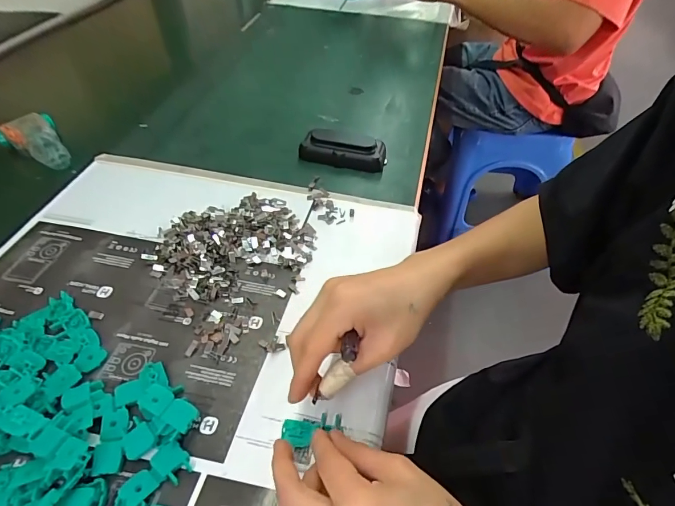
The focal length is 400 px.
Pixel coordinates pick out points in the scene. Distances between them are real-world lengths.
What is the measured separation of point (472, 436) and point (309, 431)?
159 millimetres

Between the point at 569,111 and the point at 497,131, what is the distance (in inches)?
6.84

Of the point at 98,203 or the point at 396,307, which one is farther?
the point at 98,203

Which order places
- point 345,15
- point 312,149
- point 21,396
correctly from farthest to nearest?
point 345,15
point 312,149
point 21,396

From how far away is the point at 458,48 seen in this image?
1096mm

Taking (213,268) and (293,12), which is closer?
(213,268)

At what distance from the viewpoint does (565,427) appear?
261mm

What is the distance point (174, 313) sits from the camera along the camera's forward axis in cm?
37.8

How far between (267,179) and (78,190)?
0.738 ft

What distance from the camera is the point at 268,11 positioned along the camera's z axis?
2.828 ft

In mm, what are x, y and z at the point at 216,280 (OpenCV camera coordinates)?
(-114, 26, 396)

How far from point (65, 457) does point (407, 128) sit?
21.81 inches

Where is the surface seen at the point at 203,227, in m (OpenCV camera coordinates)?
(-0.138, -0.027, 0.435)

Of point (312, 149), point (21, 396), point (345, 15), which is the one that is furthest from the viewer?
point (345, 15)

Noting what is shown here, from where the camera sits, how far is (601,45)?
0.787 metres

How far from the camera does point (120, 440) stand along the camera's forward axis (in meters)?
0.297

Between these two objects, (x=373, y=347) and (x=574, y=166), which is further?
(x=574, y=166)

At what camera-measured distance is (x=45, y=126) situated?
57.7cm

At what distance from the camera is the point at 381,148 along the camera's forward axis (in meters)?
0.515

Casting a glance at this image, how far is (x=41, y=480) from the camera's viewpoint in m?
0.277

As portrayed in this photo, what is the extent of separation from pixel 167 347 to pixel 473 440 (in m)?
0.278

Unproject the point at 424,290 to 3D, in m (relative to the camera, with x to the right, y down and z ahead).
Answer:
(0.063, 0.027, 0.286)

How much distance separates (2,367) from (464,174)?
105.3 cm
